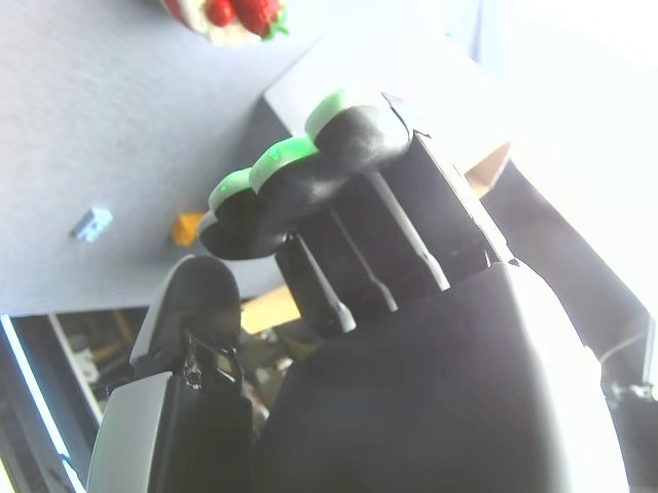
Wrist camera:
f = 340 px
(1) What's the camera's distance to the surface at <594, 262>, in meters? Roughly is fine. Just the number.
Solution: 0.55
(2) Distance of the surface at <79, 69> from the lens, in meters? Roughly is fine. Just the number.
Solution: 0.20
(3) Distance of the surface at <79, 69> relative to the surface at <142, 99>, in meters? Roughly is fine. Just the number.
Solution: 0.04
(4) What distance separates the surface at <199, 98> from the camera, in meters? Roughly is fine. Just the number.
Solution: 0.27
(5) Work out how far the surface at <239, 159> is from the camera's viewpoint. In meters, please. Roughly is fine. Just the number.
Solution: 0.36
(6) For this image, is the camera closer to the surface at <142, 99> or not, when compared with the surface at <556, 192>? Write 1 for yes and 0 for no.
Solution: 1
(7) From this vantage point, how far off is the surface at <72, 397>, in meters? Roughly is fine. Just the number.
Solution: 0.54
